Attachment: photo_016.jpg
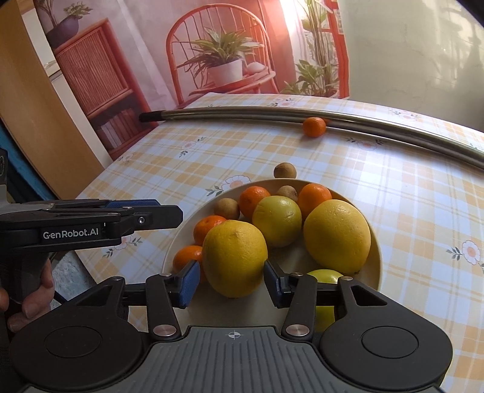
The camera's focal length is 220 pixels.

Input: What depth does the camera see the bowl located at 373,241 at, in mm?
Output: 160 millimetres
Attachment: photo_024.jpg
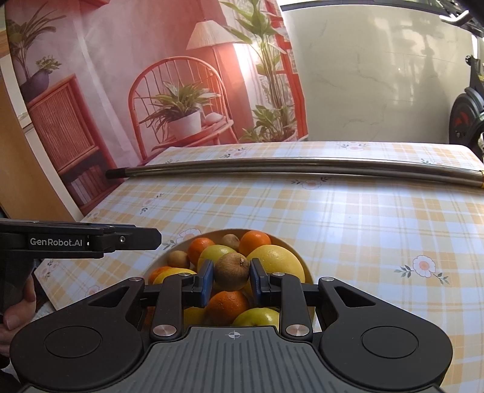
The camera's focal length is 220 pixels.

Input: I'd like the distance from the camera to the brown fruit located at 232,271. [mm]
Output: 123 millimetres
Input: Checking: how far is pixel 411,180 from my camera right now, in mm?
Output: 275 millimetres
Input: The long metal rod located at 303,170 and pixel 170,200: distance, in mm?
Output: 251 millimetres
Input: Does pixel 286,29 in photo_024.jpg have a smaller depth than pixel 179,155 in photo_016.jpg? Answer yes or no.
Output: no
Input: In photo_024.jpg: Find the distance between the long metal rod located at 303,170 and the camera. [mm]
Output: 363 millimetres
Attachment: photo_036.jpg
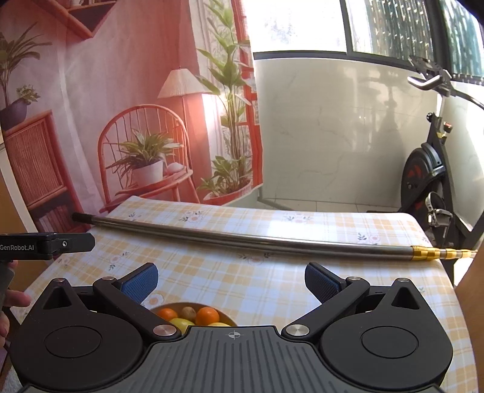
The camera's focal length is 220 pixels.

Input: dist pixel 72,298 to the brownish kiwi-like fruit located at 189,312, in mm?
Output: 273 millimetres
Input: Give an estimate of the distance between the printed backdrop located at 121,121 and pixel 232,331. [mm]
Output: 874 millimetres
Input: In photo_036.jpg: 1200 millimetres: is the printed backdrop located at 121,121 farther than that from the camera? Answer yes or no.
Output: no
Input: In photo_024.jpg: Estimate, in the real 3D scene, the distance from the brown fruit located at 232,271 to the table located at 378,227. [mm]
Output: 214 millimetres
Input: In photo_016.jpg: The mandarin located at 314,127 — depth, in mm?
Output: 313 millimetres
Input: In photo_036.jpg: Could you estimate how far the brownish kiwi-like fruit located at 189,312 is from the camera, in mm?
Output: 309 millimetres
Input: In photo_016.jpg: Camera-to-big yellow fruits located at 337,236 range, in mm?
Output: 153 millimetres
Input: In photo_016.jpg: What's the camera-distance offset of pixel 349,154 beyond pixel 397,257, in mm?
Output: 114 millimetres
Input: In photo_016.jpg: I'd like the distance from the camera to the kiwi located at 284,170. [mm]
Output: 259 millimetres
